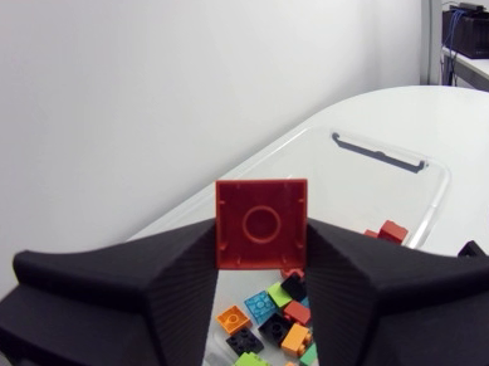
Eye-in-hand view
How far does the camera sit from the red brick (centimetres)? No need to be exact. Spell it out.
ten centimetres
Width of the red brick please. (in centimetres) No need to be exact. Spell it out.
three centimetres
